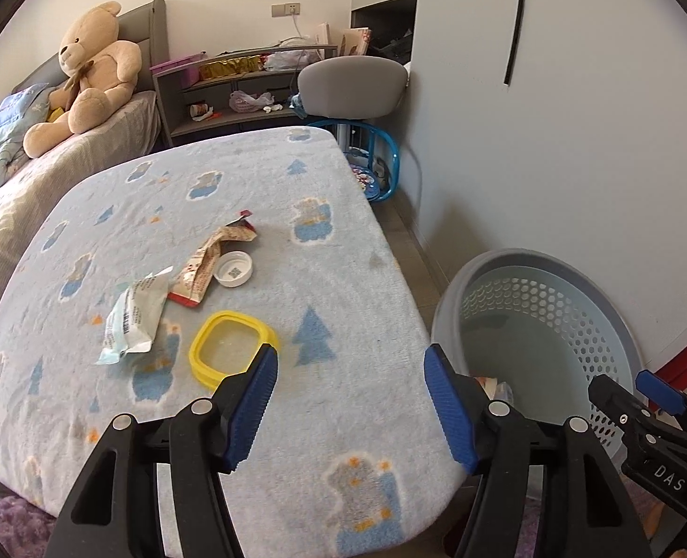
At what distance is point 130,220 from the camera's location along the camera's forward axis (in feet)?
1.132

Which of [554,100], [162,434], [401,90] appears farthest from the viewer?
[401,90]

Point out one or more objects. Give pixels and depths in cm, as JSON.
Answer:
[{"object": "table", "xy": [373, 227], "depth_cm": 32.9}]

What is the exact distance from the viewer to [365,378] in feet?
0.689

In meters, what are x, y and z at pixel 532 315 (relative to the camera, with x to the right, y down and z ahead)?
(0.251, 0.047, 0.323)

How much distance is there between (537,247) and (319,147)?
1.432 ft

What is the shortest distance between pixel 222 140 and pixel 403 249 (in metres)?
0.675

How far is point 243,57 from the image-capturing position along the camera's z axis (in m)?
1.213

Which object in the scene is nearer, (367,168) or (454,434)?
(454,434)

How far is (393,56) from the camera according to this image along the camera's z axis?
3.613ft

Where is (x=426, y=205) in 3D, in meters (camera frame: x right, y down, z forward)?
(0.265, -0.234, 0.873)

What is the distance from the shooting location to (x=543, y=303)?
0.307 m

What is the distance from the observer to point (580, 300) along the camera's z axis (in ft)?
0.878

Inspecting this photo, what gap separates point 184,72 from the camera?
40.59 inches

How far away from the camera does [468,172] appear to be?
620 mm

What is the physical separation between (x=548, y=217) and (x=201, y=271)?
518 millimetres

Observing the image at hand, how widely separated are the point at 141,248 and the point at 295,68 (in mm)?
1422

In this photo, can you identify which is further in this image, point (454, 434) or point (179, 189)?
point (179, 189)
